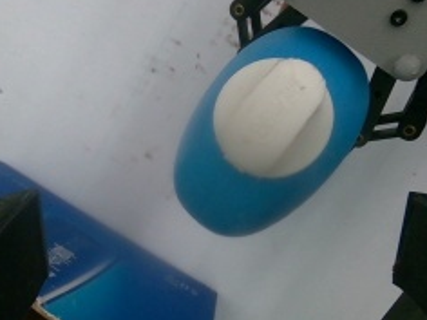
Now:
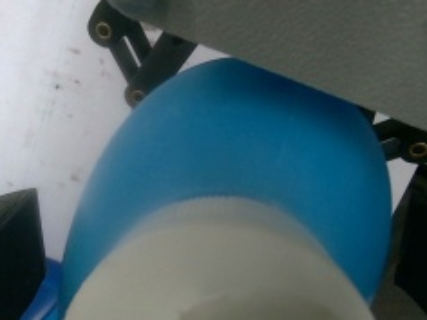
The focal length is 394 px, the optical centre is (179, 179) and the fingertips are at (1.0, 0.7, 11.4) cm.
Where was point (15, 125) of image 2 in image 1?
[106, 97]
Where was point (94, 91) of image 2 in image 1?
[186, 80]
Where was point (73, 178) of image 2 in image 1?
[147, 155]
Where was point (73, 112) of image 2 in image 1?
[161, 96]
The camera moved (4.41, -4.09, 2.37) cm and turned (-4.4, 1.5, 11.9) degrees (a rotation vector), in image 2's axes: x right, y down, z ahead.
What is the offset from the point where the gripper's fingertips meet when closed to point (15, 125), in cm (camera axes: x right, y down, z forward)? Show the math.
Same point in image 1: (106, 97)
Lens distortion: small
Without the rotation = (106, 97) rotated by (4.4, -1.5, -11.9) degrees = (75, 83)
Shift in x = 75 - 15 = 60 px
Pixels from centre = 75 - 179 = -104 px
Depth = (focal length × move right - pixels from centre × move ahead) / shift = (394 × 4.41 - (-104) × 2.37) / 60 = (1737.54 - (-246.48)) / 60 = 1984.02 / 60 = 33.1 cm
Right of the camera = (x - centre x) × depth / focal length = (15 - 179) × 33.1 / 394 = -13.8 cm
Down from the camera = (y - centre y) × depth / focal length = (125 - 179) × 33.1 / 394 = -4.5 cm
From the fingertips = (right, down, depth) - fingertips = (-13.8, -4.5, 33.1) - (1.0, 0.7, 11.4) = (-14.8, -5.2, 21.7) cm
Would the fingertips close on that exact spot? no
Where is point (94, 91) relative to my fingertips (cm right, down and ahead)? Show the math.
Same point in image 1: (186, 80)
Lens distortion: small
Without the rotation = (186, 80) rotated by (4.4, -1.5, -11.9) degrees = (152, 49)
Shift in x = 152 - 94 = 58 px
Pixels from centre = 152 - 179 = -27 px
Depth = (focal length × move right - pixels from centre × move ahead) / shift = (394 × 4.41 - (-27) × 2.37) / 58 = (1737.54 - (-63.99)) / 58 = 1801.53 / 58 = 31.1 cm
Right of the camera = (x - centre x) × depth / focal length = (94 - 179) × 31.1 / 394 = -6.7 cm
Down from the camera = (y - centre y) × depth / focal length = (91 - 179) × 31.1 / 394 = -6.9 cm
From the fingertips = (right, down, depth) - fingertips = (-6.7, -6.9, 31.1) - (1.0, 0.7, 11.4) = (-7.7, -7.6, 19.7) cm
Would the fingertips close on that exact spot? no
